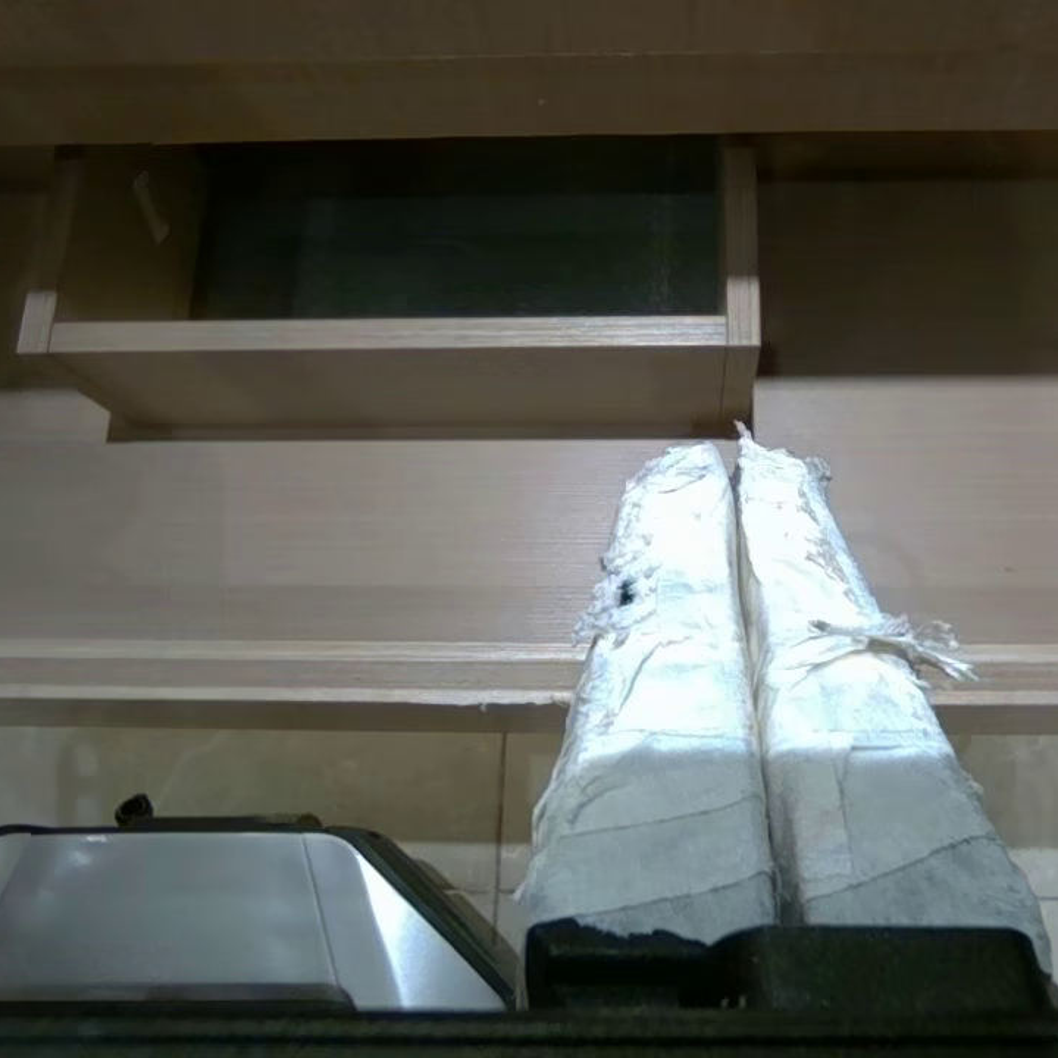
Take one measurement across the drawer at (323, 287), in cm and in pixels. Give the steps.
Physical size ≈ 41.1 cm
Edge pixels: (34, 289), (752, 286)
Size in pixels = sqrt((752 - 34)^2 + (289 - 286)^2) = 718 px
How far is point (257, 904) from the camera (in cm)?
56.9
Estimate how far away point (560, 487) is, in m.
0.617
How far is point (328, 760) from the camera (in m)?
0.826
